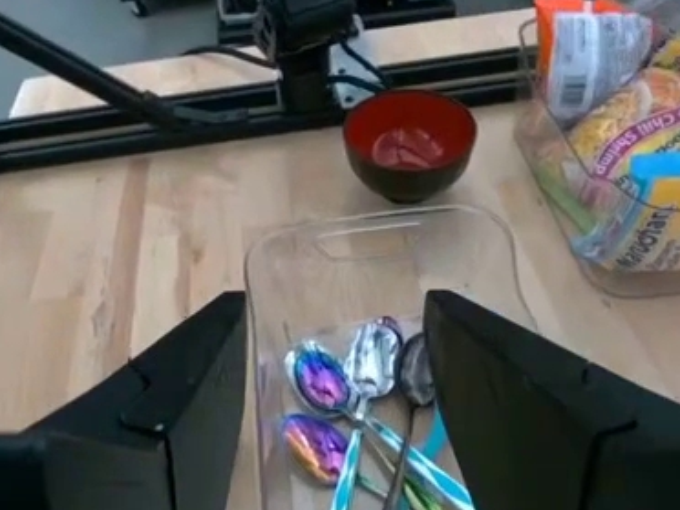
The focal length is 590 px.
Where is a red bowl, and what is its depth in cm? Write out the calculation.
Location: (410, 128)
Edge pixels: (346, 146), (472, 146)
Size in the image = 472 - 346 = 126 px
Actual size ≈ 10.7 cm
Distance = focal length · actual size / size in the image = 590 · 10.7 / 126 = 50.1 cm
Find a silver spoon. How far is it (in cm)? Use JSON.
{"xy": [414, 373], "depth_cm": 40.1}
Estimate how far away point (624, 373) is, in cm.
40.3
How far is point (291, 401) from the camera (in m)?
0.42
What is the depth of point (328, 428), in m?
0.38
